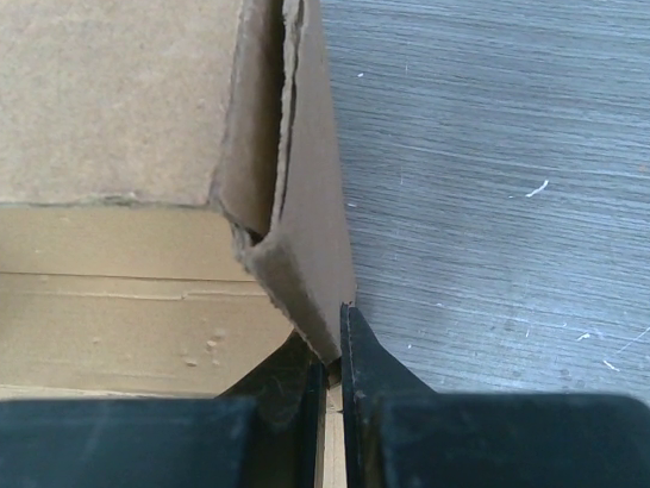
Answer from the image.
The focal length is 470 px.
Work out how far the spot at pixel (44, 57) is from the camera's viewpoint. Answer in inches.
3.1 in
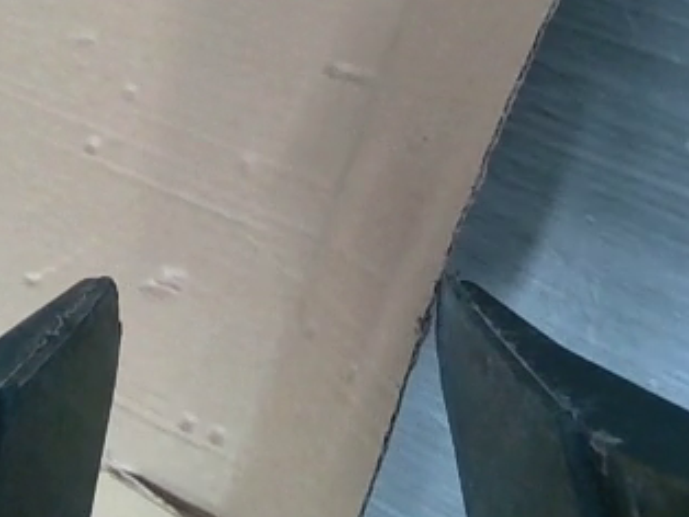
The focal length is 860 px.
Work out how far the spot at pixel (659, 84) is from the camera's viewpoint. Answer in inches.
7.6 in
